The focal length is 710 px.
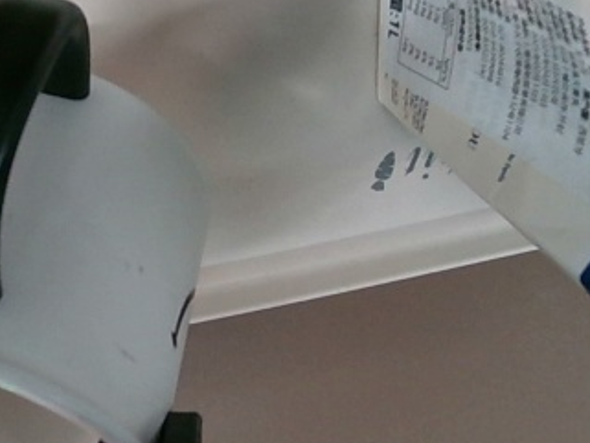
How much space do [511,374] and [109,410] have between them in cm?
28.3

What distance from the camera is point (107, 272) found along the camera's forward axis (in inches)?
5.43

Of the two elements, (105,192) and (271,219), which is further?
(271,219)

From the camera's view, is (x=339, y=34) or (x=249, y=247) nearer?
(x=339, y=34)

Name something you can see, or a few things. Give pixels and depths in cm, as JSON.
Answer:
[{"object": "cup", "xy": [0, 287], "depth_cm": 11.8}]

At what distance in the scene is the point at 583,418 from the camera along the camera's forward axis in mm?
407

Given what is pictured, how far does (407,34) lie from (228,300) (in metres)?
0.124

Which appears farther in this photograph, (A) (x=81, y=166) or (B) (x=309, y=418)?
(B) (x=309, y=418)

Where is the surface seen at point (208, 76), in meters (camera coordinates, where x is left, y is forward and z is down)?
(0.029, 0.238, -0.049)

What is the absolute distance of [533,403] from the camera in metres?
0.389

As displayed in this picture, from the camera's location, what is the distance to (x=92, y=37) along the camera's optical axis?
21.9cm

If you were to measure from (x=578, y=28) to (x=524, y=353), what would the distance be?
23.6 cm

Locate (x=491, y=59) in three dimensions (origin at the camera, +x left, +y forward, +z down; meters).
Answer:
(-0.052, 0.197, -0.043)

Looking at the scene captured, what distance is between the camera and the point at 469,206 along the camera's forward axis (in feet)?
0.992

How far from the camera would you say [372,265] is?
29.7 cm

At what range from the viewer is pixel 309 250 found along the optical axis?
0.955 feet

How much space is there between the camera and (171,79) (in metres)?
0.235

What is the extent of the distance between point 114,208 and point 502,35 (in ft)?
0.361
